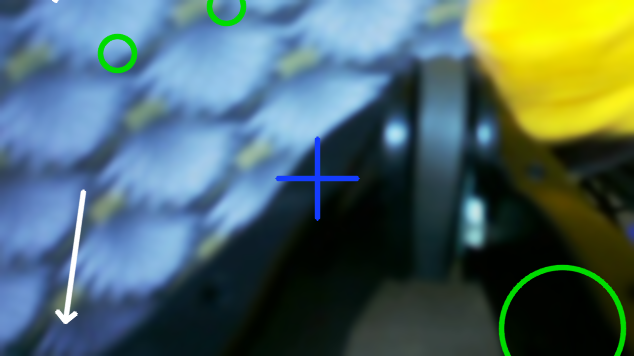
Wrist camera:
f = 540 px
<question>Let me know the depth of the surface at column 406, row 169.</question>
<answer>About 99mm from the camera.</answer>
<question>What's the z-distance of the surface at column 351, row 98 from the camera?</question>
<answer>139mm.</answer>
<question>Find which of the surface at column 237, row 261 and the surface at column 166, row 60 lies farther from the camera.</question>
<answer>I think the surface at column 166, row 60.</answer>
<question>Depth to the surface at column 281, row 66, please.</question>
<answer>The depth is 137mm.</answer>
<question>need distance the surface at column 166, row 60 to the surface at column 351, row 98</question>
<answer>My estimate is 45mm.</answer>
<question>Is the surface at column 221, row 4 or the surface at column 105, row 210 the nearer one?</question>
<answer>The surface at column 221, row 4 is closer to the camera.</answer>
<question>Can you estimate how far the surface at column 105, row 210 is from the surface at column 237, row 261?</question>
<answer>About 92mm.</answer>
